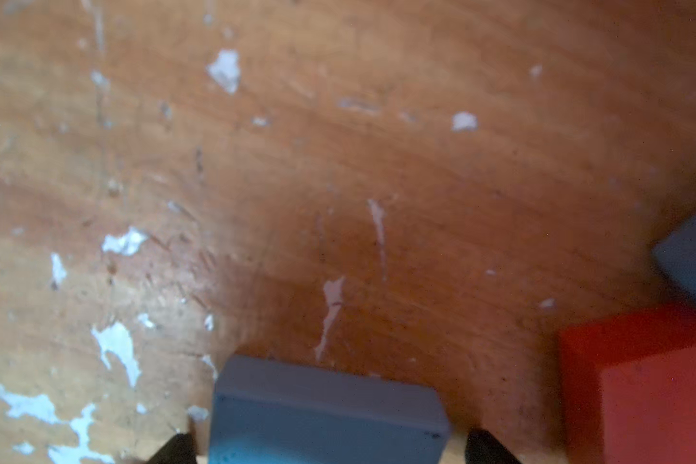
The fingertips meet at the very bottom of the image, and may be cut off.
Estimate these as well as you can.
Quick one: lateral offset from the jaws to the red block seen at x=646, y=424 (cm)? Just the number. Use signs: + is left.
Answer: -7.2
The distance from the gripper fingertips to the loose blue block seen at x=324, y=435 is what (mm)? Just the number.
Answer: 20
